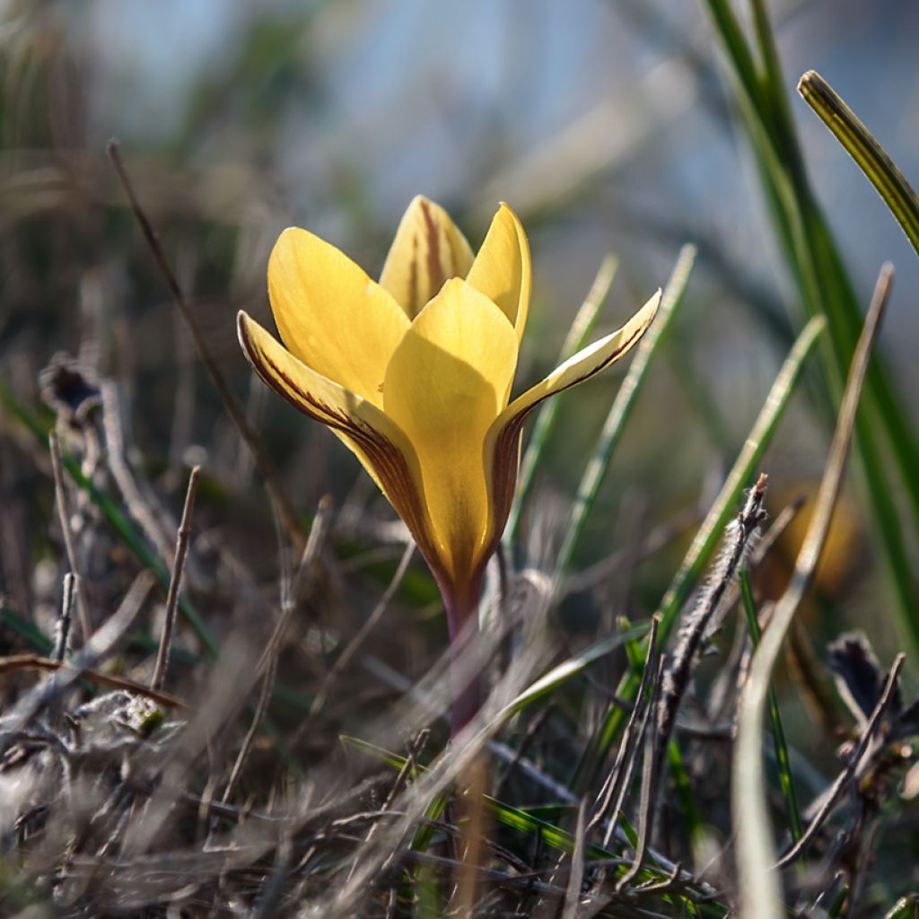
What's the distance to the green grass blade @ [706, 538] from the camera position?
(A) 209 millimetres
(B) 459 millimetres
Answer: A
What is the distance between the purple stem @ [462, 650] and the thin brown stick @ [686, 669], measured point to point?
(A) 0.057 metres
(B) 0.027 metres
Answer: B
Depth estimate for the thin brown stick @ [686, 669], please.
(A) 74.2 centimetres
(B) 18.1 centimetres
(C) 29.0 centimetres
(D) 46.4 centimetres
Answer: B
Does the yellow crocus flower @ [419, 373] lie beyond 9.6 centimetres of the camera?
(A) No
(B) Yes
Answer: B
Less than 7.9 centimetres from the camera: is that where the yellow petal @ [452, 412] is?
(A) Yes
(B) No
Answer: B
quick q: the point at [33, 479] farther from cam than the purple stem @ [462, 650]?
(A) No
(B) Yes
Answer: B
